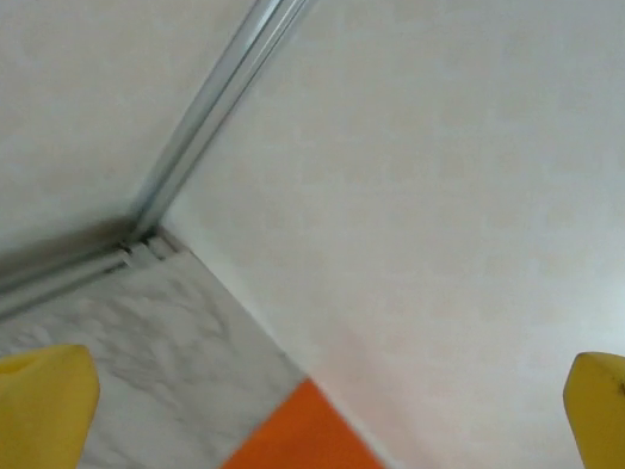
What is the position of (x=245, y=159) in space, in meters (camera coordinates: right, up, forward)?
(-0.075, 0.085, 0.526)

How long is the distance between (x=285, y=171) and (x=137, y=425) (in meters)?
0.281

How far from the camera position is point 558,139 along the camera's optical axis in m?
0.384

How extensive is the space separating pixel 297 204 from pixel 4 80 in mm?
288

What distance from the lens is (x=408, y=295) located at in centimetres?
48.7

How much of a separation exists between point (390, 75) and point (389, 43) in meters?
0.028

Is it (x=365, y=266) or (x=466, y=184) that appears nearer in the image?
(x=466, y=184)

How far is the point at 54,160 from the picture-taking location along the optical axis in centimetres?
40.2

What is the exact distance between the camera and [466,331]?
1.543ft

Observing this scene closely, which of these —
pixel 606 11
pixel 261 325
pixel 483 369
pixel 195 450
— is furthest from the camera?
pixel 261 325

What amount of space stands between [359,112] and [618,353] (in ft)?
1.072

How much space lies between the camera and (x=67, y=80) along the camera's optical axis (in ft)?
1.111

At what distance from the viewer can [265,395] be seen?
497mm

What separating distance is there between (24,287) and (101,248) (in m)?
0.099

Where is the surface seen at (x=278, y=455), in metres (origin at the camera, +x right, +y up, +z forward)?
(-0.033, -0.214, 0.456)

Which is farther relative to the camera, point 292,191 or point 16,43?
point 292,191

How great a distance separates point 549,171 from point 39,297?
463 mm

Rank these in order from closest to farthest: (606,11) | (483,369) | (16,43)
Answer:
(16,43) < (606,11) < (483,369)

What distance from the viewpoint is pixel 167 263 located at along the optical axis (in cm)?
53.7

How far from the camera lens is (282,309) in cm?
56.3

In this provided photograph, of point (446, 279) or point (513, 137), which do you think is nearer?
point (513, 137)

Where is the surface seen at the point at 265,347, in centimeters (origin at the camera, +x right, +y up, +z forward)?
(-5.4, -13.0, 54.2)

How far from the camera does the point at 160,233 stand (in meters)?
0.576
